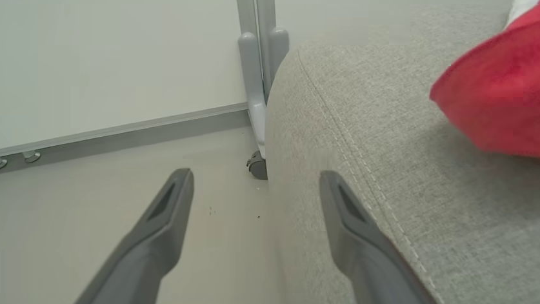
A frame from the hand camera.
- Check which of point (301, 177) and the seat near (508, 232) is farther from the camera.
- Point (301, 177).
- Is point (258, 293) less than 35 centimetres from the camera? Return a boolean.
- False
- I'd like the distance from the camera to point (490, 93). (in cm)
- 11.0 centimetres.
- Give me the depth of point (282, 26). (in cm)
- 65.2 centimetres.
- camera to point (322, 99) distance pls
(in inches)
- 9.6 inches.
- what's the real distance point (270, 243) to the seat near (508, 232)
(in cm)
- 42.8 centimetres.
